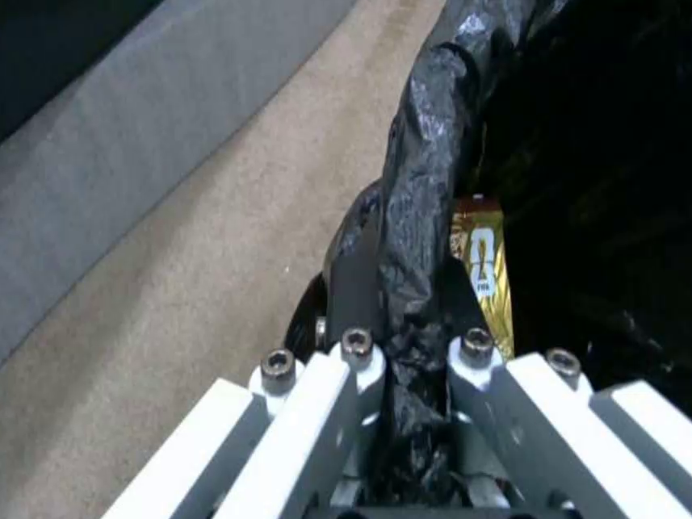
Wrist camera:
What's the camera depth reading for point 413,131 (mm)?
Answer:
114
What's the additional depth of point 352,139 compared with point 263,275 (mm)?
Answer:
125
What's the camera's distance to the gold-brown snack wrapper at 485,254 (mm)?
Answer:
223
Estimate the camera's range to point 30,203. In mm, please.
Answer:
398
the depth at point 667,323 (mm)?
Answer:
202
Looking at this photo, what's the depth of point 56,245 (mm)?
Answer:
442
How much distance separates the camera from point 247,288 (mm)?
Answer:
503
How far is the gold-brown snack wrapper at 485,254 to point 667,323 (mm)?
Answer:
96
